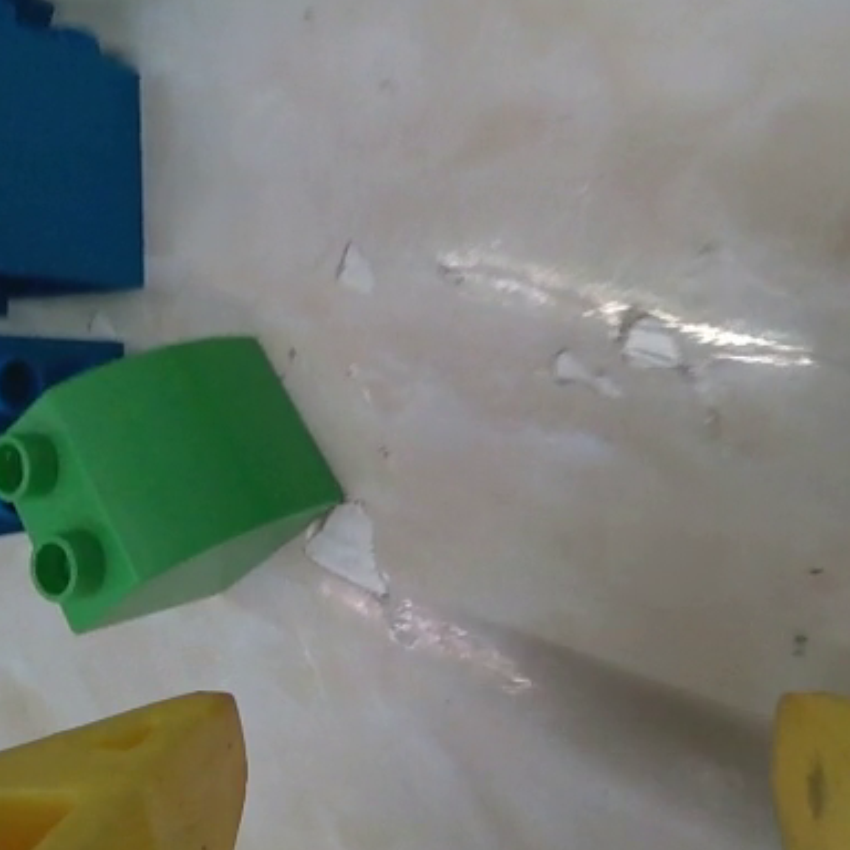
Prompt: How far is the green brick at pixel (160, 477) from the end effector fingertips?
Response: Approximately 2.4 inches

